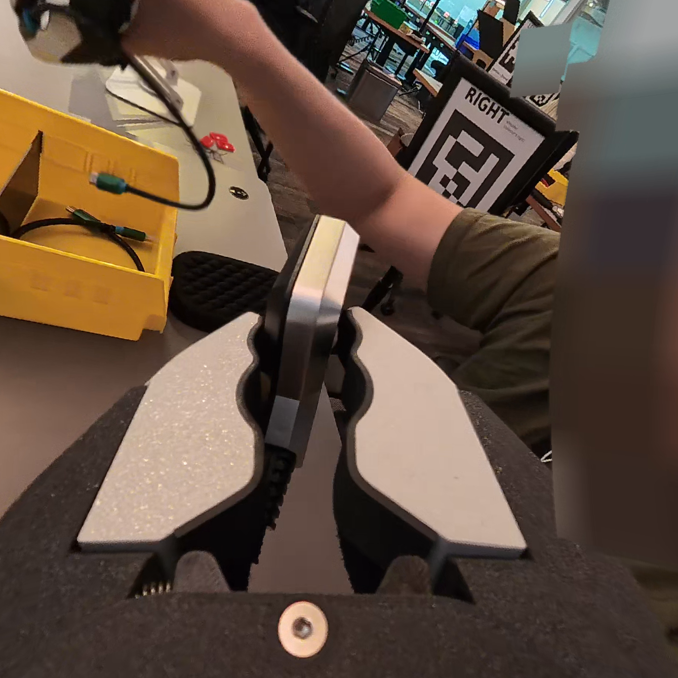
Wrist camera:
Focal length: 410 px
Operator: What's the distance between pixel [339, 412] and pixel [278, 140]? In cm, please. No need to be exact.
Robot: Around 41 cm.
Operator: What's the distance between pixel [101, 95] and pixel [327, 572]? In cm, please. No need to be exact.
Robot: Around 86 cm.
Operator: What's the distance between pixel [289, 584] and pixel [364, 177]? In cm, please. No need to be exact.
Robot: Around 41 cm.
